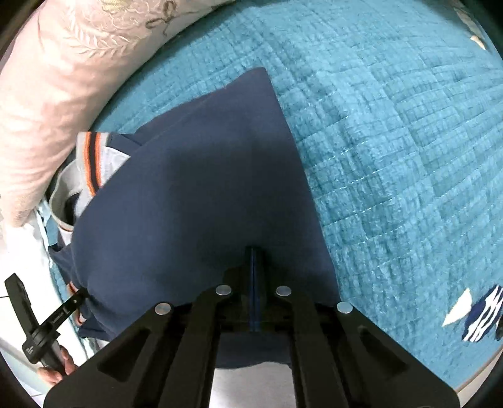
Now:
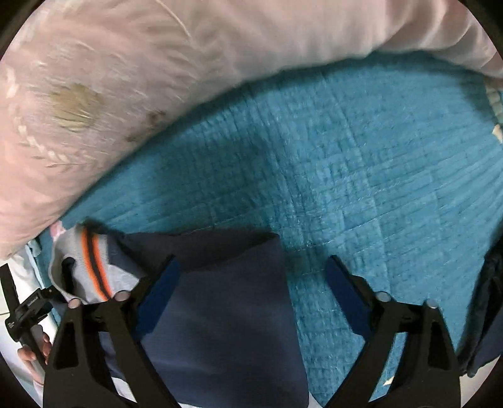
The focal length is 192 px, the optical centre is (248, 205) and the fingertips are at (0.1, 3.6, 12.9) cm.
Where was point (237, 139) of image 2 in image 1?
[231, 35]
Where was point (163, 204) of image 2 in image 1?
[167, 92]
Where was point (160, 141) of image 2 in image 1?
[170, 55]
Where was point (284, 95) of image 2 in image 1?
[264, 7]
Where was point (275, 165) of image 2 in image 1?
[259, 38]
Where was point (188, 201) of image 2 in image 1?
[188, 83]
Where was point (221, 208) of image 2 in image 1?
[217, 78]
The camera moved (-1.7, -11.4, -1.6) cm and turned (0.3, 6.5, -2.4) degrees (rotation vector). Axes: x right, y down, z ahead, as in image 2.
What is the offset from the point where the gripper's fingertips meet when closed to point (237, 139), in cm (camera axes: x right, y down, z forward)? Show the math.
Match in image 1: (231, 35)
Lens distortion: too large to triangulate
Depth ~ 14.7 cm
Right of the camera ~ -0.9 cm
Down from the camera ~ -5.3 cm
Offset = (right, down, depth) - fingertips = (-0.9, -5.3, 14.7) - (0.1, 3.6, 12.9) = (-1.0, -8.9, 1.8) cm
Would closing now pinch that exact spot? no
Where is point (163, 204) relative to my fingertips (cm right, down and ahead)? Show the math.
Match in image 1: (167, 92)
Lens distortion: too large to triangulate
Depth ~ 16.4 cm
Right of the camera ~ -7.8 cm
Down from the camera ~ -0.1 cm
Offset = (right, down, depth) - fingertips = (-7.8, -0.1, 16.4) - (0.1, 3.6, 12.9) = (-7.9, -3.7, 3.5) cm
Would closing now pinch that exact spot? no
